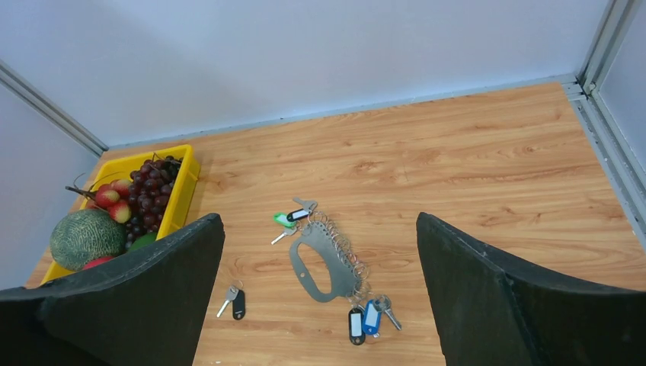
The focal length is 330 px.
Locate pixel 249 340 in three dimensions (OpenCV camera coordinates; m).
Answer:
(-0.107, 0.241, 0.493)

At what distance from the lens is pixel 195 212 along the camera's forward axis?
67.6cm

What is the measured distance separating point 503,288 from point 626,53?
25.90 inches

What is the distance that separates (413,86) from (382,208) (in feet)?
0.915

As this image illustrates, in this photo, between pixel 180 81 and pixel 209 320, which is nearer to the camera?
pixel 209 320

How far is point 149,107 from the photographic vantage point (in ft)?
2.613

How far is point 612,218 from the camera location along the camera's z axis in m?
0.443

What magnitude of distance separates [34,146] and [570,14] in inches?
45.10

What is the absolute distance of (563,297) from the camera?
58mm

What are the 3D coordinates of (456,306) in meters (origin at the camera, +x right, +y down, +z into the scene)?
(0.044, 0.040, 0.104)

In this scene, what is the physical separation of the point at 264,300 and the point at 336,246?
143 millimetres

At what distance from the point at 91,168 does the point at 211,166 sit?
0.434 metres

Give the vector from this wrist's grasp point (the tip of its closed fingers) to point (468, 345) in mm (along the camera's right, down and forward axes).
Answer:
(50, 30, -54)

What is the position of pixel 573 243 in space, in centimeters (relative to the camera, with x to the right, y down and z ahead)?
(34.5, 8.5, 44.0)

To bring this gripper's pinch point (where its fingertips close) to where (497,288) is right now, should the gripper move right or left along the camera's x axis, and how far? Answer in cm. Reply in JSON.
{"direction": "right", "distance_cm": 5.0}

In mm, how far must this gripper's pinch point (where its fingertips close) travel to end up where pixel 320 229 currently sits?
421

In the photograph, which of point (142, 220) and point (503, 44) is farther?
point (142, 220)

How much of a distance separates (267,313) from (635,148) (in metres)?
0.627

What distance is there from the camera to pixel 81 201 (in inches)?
32.01

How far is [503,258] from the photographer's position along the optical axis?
9.1 cm

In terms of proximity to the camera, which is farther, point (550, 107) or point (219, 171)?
point (219, 171)

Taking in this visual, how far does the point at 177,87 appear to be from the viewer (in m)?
0.736

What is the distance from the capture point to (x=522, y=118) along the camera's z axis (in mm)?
575

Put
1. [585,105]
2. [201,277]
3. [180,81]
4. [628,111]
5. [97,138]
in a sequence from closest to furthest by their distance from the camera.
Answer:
[201,277] < [628,111] < [585,105] < [180,81] < [97,138]

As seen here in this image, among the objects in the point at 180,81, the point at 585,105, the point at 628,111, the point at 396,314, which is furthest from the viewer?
the point at 180,81

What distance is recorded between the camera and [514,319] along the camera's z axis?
0.073 metres

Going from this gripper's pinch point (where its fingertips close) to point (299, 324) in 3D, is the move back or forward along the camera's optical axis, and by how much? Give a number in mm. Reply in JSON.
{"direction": "forward", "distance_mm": 336}
